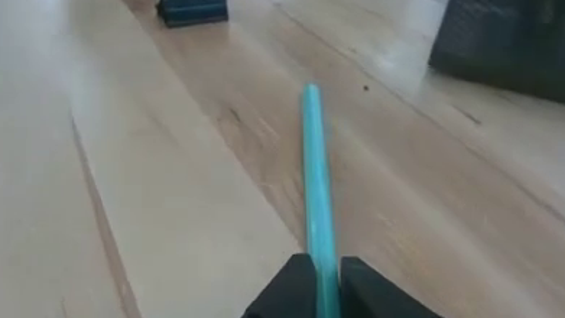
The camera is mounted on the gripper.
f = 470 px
Operator: Pixel (54, 174) is it farther from camera than the small dark clip at pixel (192, 6)? (Y/N)
Robot: N
Operator: Along the optical axis, what's the offset from pixel (2, 301) to pixel (425, 182)?
Robot: 4.9 centimetres.
Operator: How distant is the small dark clip at pixel (192, 6) from pixel (15, 310)?
Robot: 17.4 centimetres or so.
Operator: Please compare pixel (454, 140) and pixel (15, 310) and say which is nearer to the camera.
Robot: Pixel (15, 310) is closer to the camera.
Operator: Report the depth value at pixel (522, 44).
Robot: That's 19.9 centimetres.
Operator: What's the distance from my viewpoint to pixel (445, 310)?
Robot: Maybe 11.2 centimetres.
